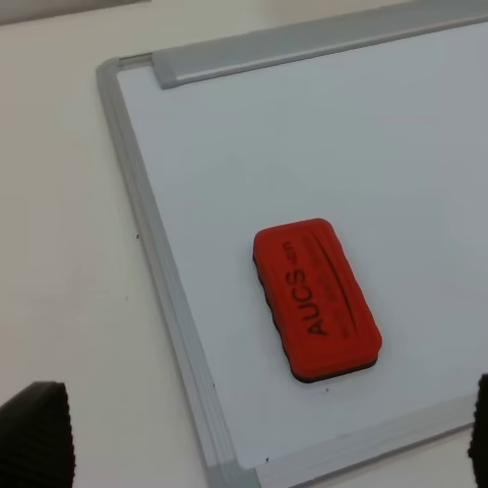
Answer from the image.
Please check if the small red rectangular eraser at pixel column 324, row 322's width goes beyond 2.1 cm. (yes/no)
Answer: Yes.
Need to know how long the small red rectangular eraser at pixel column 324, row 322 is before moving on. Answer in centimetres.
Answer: 9.4 cm.
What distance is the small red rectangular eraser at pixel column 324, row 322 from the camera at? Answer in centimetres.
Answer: 33.9 cm.
